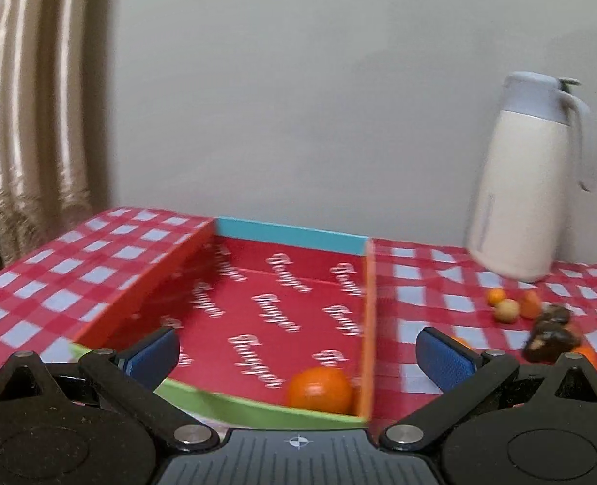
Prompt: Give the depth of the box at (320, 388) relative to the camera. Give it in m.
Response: 0.197

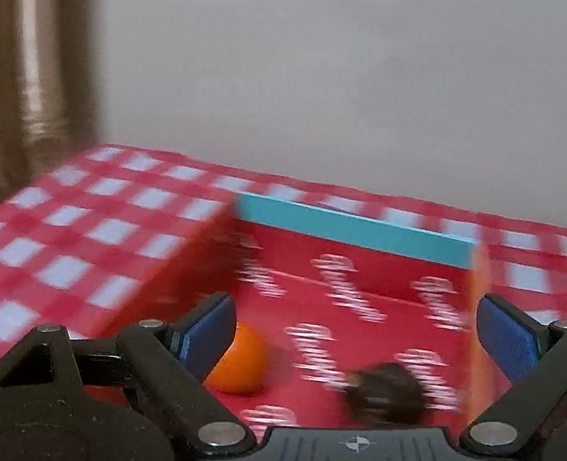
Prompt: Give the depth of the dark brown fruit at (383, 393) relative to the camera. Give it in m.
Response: 0.202

